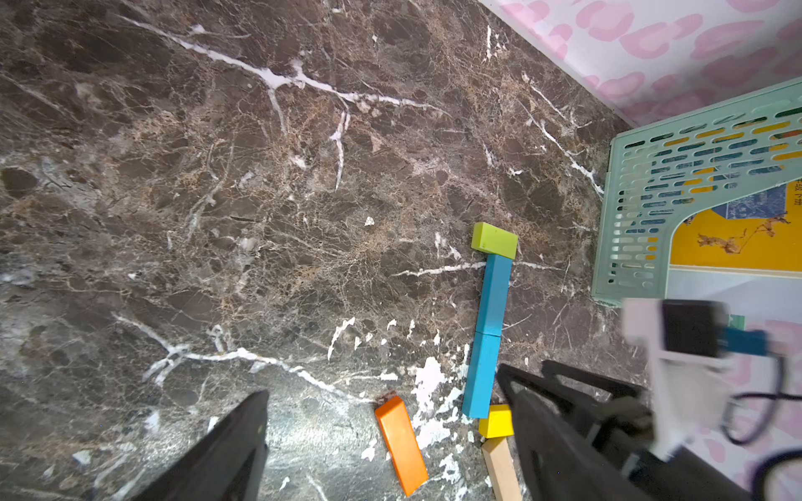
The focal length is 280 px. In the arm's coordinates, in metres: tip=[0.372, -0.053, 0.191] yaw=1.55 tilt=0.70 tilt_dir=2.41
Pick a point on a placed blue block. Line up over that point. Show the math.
Placed blue block: at (486, 343)
Spot straight below the gripper: (296, 318)
Error right in the image: about 0.211 m
Error up in the image: about -0.043 m
Image right, in the arm's axes = (cos(yaw), sin(yaw)) = (cos(1.55), sin(1.55)) = (0.021, 1.000)
Image up, in the arm's axes = (-sin(yaw), cos(yaw)) = (-1.000, 0.021)
Move = error right * image right + error up * image up = 0.211 * (0.021, 1.000) + (-0.043) * (-1.000, 0.021) = (0.047, 0.210) m
Target = tip + move = (0.372, -0.053) + (0.047, 0.210) = (0.419, 0.157) m
Length of the move = sqrt(0.047^2 + 0.210^2) = 0.215 m
Lined up already (within 0.02 m)? 0.215 >= 0.02, so no
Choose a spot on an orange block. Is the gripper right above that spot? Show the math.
Orange block: at (391, 414)
Spot straight below the gripper: (296, 318)
Error right in the image: about 0.090 m
Error up in the image: about -0.096 m
Image right, in the arm's axes = (cos(yaw), sin(yaw)) = (cos(1.55), sin(1.55)) = (0.021, 1.000)
Image up, in the arm's axes = (-sin(yaw), cos(yaw)) = (-1.000, 0.021)
Move = error right * image right + error up * image up = 0.090 * (0.021, 1.000) + (-0.096) * (-1.000, 0.021) = (0.098, 0.088) m
Target = tip + move = (0.372, -0.053) + (0.098, 0.088) = (0.470, 0.035) m
Length of the move = sqrt(0.098^2 + 0.088^2) = 0.132 m
Lined up (within 0.02 m)? 0.132 >= 0.02, so no
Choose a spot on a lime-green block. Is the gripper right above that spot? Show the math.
Lime-green block: at (494, 241)
Spot straight below the gripper: (296, 318)
Error right in the image: about 0.222 m
Error up in the image: about 0.071 m
Image right, in the arm's axes = (cos(yaw), sin(yaw)) = (cos(1.55), sin(1.55)) = (0.021, 1.000)
Image up, in the arm's axes = (-sin(yaw), cos(yaw)) = (-1.000, 0.021)
Move = error right * image right + error up * image up = 0.222 * (0.021, 1.000) + 0.071 * (-1.000, 0.021) = (-0.066, 0.223) m
Target = tip + move = (0.372, -0.053) + (-0.066, 0.223) = (0.306, 0.170) m
Length of the move = sqrt((-0.066)^2 + 0.223^2) = 0.233 m
Lined up (within 0.02 m)? 0.233 >= 0.02, so no
